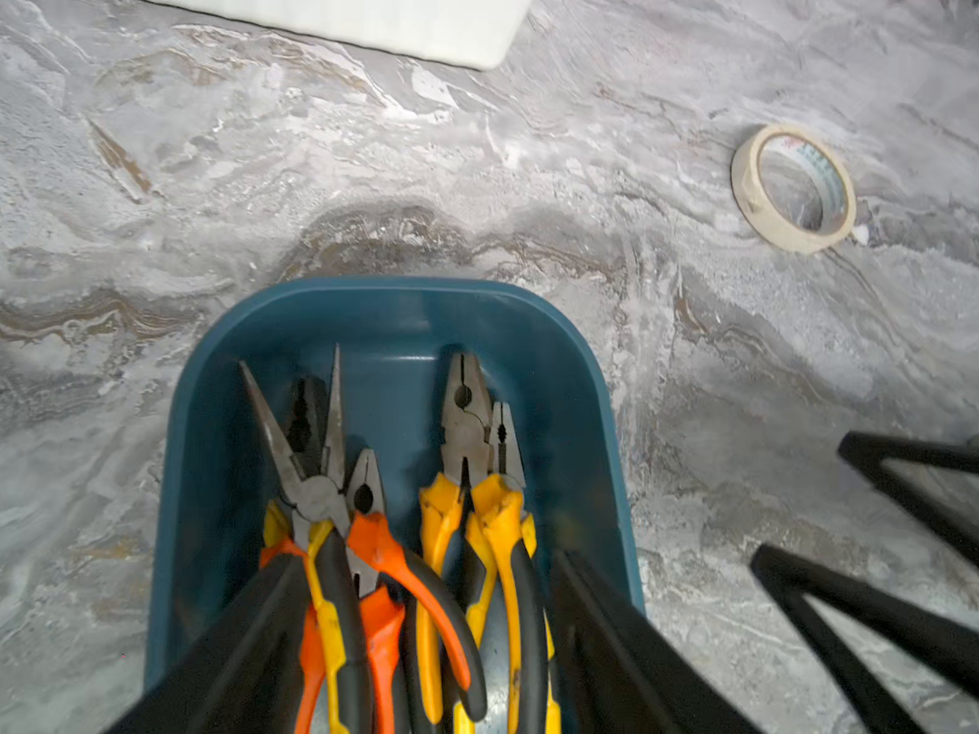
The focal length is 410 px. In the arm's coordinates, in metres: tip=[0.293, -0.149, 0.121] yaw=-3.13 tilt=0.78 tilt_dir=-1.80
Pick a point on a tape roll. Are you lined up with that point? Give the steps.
Tape roll: pixel (778, 139)
Where the gripper would land if lowered straight down: (388, 535)
Gap right in the image ≈ 0.296 m
Gap up in the image ≈ 0.250 m
Image right, in the arm's axes = (cos(yaw), sin(yaw)) = (cos(-3.13), sin(-3.13)) = (-1.000, -0.012)
Image up, in the arm's axes = (-sin(yaw), cos(yaw)) = (0.012, -1.000)
Move = gap right · image right + gap up · image up = 0.296 · (-1.000, -0.012) + 0.250 · (0.012, -1.000) = (-0.293, -0.254) m
Goal = tip + move = (0.293, -0.149) + (-0.293, -0.254) = (0.000, -0.403) m
Length of the move = √((-0.293)² + (-0.254)²) = 0.388 m
Lined up (within 0.02 m)? 0.388 ≥ 0.02, so no
